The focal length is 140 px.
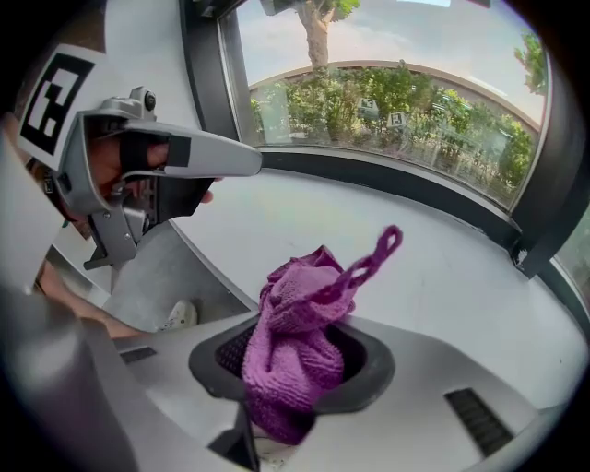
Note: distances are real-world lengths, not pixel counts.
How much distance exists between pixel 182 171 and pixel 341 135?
1.225 ft

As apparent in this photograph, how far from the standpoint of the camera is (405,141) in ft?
0.728

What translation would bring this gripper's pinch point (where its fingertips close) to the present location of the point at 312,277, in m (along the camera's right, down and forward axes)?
(0.019, -0.027, -0.013)

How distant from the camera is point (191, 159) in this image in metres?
0.065

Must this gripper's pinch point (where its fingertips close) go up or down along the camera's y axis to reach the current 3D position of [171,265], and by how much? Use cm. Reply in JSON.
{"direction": "down", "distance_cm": 10.6}

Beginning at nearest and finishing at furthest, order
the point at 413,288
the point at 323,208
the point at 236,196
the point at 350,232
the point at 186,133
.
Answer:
the point at 186,133
the point at 413,288
the point at 350,232
the point at 323,208
the point at 236,196

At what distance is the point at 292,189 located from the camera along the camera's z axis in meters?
0.286

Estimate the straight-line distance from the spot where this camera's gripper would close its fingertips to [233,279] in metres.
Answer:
0.086

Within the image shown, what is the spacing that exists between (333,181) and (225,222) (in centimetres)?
24.1

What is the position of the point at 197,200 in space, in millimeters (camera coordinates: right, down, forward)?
(-98, -39, 120)

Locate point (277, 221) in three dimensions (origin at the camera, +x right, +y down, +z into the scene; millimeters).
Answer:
(-29, -28, 221)

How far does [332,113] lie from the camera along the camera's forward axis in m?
0.273

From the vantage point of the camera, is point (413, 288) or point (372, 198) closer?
point (413, 288)

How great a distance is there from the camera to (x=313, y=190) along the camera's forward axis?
0.894 feet

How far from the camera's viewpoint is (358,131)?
26.9 centimetres

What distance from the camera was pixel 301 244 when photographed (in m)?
0.182

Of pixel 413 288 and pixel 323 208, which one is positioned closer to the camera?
pixel 413 288

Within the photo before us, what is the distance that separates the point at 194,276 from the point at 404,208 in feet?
2.793

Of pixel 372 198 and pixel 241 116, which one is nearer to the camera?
pixel 372 198

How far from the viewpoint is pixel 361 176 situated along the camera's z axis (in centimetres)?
25.6

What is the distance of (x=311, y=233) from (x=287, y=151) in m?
0.261

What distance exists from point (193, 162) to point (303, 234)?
0.153m

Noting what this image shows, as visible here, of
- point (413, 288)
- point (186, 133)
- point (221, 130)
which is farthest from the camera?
point (221, 130)

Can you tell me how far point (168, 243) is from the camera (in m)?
0.806

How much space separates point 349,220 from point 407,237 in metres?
0.088

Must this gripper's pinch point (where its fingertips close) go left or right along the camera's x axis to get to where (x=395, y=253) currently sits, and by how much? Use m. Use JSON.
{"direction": "right", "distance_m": 0.133}

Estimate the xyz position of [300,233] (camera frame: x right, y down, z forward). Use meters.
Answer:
(0.008, -0.008, 0.196)
